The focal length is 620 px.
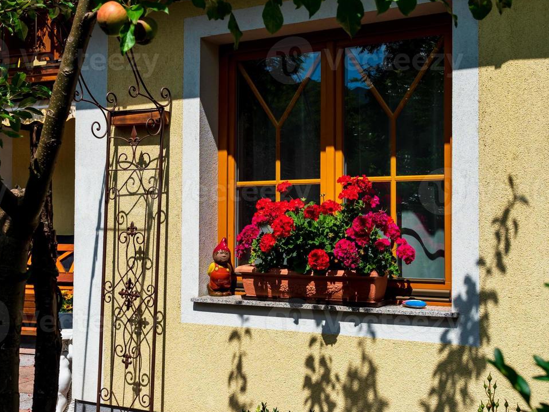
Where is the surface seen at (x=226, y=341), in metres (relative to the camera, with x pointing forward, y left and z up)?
(4.48, 0.35, -0.97)

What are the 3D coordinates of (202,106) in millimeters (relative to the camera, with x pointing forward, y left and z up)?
(4692, 542, 743)

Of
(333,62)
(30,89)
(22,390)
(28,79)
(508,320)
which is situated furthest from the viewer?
(28,79)

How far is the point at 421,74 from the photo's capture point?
167 inches

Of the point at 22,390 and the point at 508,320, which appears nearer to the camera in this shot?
the point at 508,320

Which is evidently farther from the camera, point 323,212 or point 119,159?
point 119,159

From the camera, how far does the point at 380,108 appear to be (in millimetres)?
4385

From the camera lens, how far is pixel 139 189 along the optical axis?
4980 millimetres

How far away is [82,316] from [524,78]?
379 cm

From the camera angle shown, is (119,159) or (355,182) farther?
(119,159)

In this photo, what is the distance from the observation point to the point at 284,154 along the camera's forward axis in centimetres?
472

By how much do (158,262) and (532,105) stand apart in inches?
112

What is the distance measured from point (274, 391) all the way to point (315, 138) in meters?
1.82

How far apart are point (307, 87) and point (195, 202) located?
1.19 m

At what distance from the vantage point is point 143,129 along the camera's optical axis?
196 inches

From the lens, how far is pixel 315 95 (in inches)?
181

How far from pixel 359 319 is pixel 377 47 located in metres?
1.90

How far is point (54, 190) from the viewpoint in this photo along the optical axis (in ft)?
38.0

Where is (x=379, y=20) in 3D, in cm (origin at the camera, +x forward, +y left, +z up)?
(426, -72, 127)

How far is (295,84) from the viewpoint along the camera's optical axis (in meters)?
4.67

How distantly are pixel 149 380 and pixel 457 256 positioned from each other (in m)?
2.53

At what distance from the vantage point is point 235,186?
4853 mm

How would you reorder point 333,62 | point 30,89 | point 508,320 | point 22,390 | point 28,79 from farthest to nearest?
1. point 28,79
2. point 22,390
3. point 333,62
4. point 508,320
5. point 30,89
